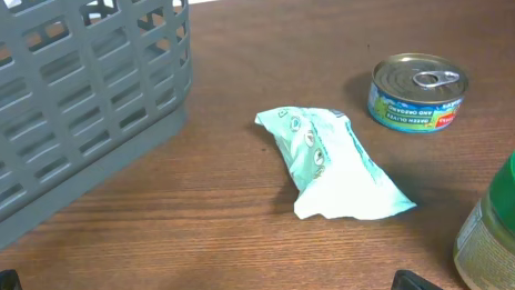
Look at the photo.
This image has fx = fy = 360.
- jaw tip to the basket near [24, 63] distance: 7 inches
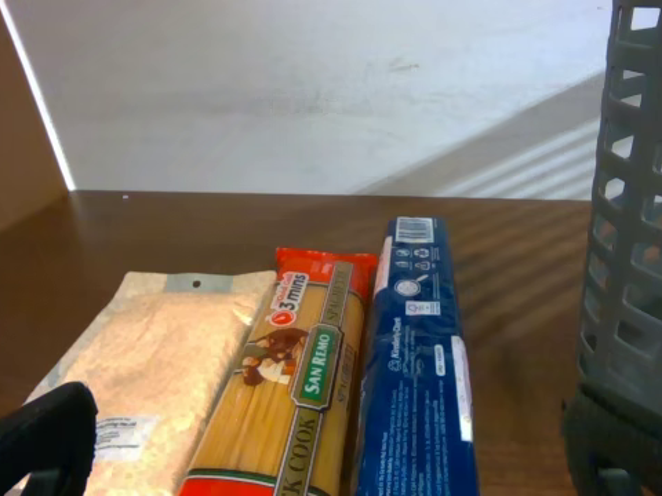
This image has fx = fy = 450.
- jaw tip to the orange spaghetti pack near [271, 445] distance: 7 inches
